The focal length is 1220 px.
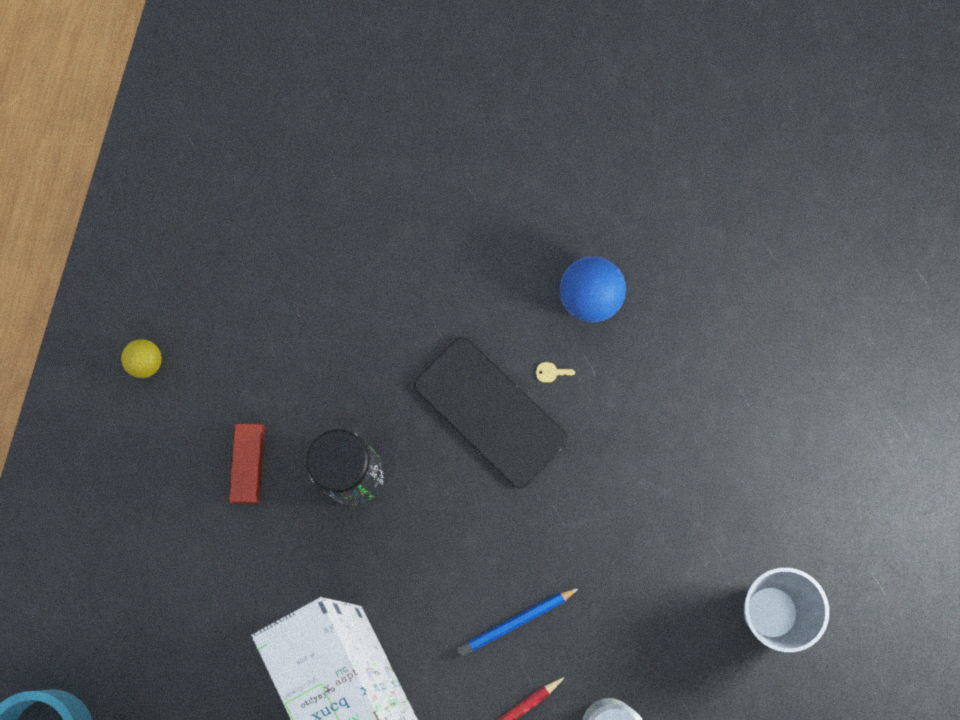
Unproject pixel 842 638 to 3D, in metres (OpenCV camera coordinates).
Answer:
(0.349, 0.268, 1.179)

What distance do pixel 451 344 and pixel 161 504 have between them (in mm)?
338

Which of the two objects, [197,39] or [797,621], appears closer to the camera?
[797,621]

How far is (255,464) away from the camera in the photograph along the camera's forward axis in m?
1.24

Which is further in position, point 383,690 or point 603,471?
point 603,471

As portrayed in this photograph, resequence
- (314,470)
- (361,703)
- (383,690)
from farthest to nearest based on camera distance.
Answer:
1. (314,470)
2. (383,690)
3. (361,703)

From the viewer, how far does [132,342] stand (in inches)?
49.54

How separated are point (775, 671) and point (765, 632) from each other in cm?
3.8

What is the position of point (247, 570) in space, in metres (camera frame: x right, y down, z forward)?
(-0.233, 0.211, 1.229)

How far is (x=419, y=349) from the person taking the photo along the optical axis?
1.27m

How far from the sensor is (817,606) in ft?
3.69

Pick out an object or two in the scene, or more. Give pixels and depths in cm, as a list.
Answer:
- ball [141, 358]: 124.7 cm
- key [550, 372]: 125.4 cm

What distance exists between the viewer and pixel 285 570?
1227 mm

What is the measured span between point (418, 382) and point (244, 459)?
0.632 ft

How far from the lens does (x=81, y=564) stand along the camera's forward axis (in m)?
1.24

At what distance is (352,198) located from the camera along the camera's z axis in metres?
1.31

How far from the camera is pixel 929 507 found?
1203mm

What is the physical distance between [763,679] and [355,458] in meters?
0.45
